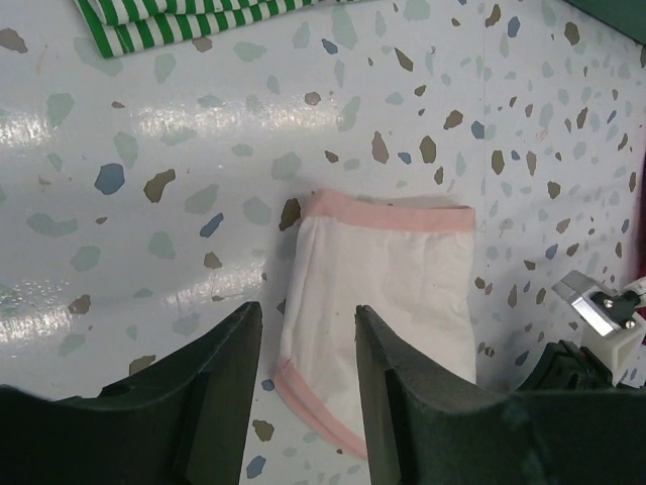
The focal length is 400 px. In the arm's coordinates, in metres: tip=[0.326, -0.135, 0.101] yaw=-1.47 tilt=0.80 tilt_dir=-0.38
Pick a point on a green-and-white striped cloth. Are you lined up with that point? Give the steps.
Green-and-white striped cloth: pixel (124, 25)
Going straight down, the gripper lands at: (246, 266)
Offset right in the image ≈ -0.057 m
Offset up in the image ≈ 0.116 m
Image right, in the arm's axes = (cos(yaw), sin(yaw)) = (cos(-1.47), sin(-1.47)) = (0.101, -0.995)
Image up, in the arm's axes = (-sin(yaw), cos(yaw)) = (0.995, 0.101)
Move = offset right × image right + offset up × image up = -0.057 × (0.101, -0.995) + 0.116 × (0.995, 0.101) = (0.110, 0.068) m
New position = tip + move = (0.326, -0.135) + (0.110, 0.068) = (0.436, -0.067) m
Distance to move = √(0.110² + 0.068²) = 0.129 m
Lined up (within 0.02 m)? 0.129 ≥ 0.02, so no
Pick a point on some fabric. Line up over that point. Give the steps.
Fabric: pixel (400, 262)
Going straight down, the gripper lands at: (246, 266)
Offset right in the image ≈ 0.107 m
Offset up in the image ≈ -0.006 m
Image right, in the arm's axes = (cos(yaw), sin(yaw)) = (cos(-1.47), sin(-1.47)) = (0.101, -0.995)
Image up, in the arm's axes = (-sin(yaw), cos(yaw)) = (0.995, 0.101)
Move = offset right × image right + offset up × image up = 0.107 × (0.101, -0.995) + (-0.006) × (0.995, 0.101) = (0.005, -0.107) m
New position = tip + move = (0.326, -0.135) + (0.005, -0.107) = (0.331, -0.242) m
Distance to move = √(0.005² + (-0.107)²) = 0.107 m
Already lined up (within 0.02 m)? 0.107 ≥ 0.02, so no
